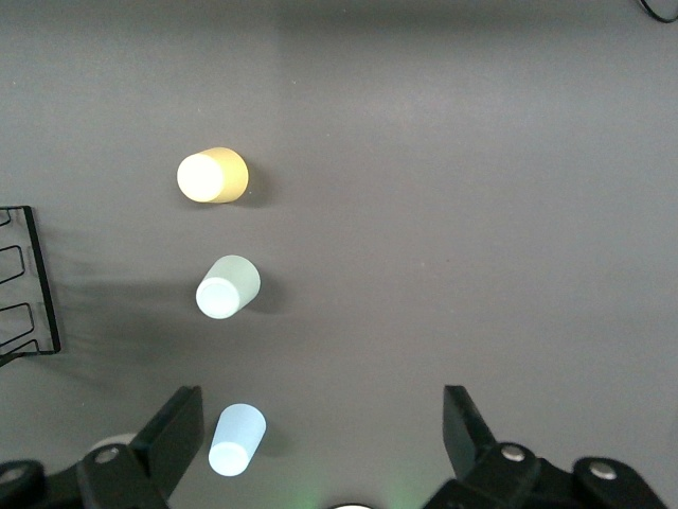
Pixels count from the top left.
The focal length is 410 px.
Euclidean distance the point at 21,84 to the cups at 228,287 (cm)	39.4
